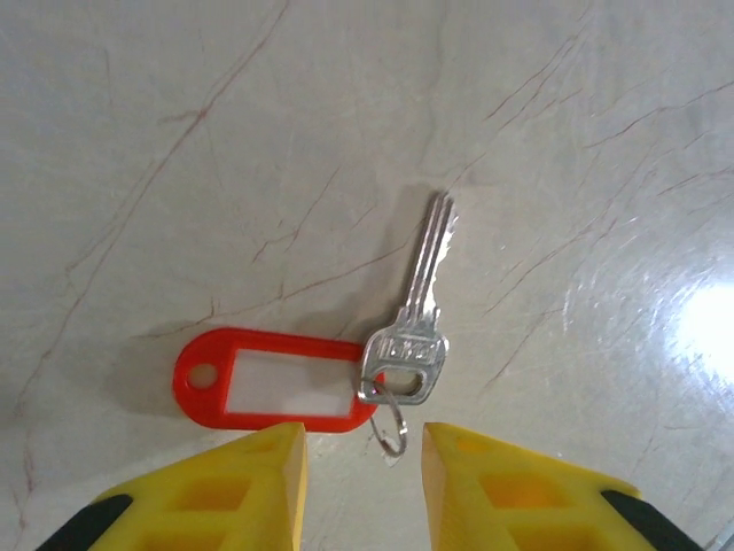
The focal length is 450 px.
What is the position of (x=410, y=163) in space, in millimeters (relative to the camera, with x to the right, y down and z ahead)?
(11, -25, 101)

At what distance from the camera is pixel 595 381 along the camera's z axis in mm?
142

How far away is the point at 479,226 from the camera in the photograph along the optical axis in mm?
112

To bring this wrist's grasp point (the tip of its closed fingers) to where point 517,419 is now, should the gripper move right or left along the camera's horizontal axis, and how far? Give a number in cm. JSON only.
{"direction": "right", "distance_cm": 4.6}

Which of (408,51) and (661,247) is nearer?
(408,51)

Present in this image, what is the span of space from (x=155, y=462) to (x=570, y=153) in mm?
124

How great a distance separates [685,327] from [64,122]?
183 mm

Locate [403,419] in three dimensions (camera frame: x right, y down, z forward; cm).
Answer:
(1.1, 3.5, 11.2)

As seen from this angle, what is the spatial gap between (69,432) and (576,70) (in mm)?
140

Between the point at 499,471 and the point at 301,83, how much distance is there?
7.9cm

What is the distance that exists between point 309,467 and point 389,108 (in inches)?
3.40

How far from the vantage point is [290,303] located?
0.324 ft

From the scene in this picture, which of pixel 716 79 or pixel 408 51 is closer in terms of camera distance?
pixel 408 51

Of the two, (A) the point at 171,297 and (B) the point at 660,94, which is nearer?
(A) the point at 171,297

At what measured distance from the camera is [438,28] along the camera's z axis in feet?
0.314

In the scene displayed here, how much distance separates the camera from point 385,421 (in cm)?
11.6

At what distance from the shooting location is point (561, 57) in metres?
0.109

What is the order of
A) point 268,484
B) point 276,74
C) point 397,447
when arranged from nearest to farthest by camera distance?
point 268,484, point 276,74, point 397,447

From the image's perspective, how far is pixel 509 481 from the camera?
72 millimetres

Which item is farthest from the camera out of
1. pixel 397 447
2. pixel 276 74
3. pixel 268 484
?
pixel 397 447

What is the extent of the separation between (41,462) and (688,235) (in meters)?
0.182

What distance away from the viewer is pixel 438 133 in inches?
4.01

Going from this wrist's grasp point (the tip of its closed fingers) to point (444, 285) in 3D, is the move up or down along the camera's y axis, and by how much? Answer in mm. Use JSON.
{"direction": "up", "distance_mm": 33}

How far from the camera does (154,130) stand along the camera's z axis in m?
0.081

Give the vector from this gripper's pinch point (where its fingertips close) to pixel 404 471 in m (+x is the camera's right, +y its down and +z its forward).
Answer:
(0.011, 0.018, 0.029)

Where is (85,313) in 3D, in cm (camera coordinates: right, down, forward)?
(-5.2, 0.7, 8.5)

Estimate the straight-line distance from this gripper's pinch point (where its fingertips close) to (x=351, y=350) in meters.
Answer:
0.023
